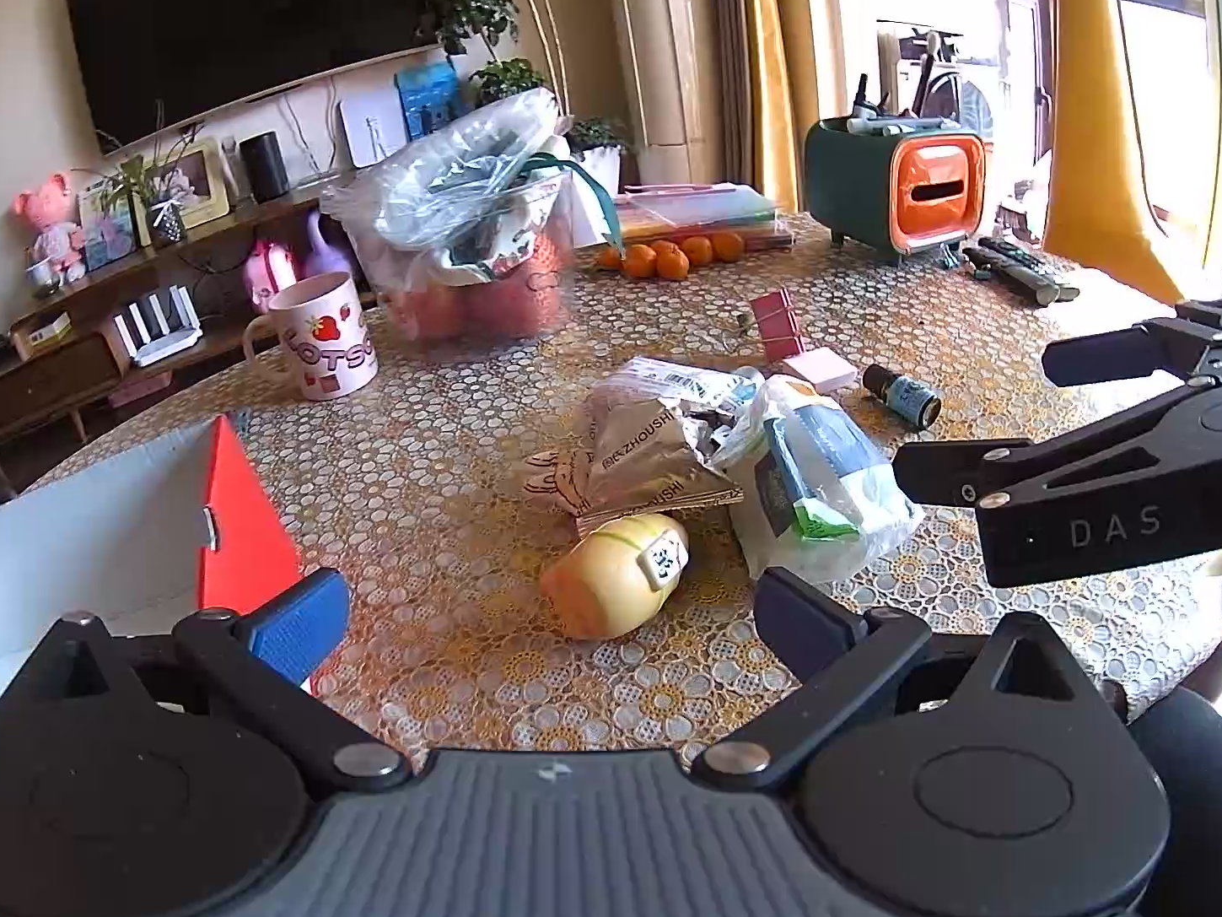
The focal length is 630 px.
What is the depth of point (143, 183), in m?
1.547
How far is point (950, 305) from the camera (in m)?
0.510
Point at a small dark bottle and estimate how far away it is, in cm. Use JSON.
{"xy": [901, 394], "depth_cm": 37.7}
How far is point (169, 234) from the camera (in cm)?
156.2
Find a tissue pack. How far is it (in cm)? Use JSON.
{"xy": [821, 489], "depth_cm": 27.8}
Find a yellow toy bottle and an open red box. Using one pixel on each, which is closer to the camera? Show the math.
Yellow toy bottle: at (616, 574), depth ≈ 26.4 cm
Open red box: at (138, 536), depth ≈ 31.9 cm
Comparison: 26.4 < 31.9
Closer to the camera: yellow toy bottle
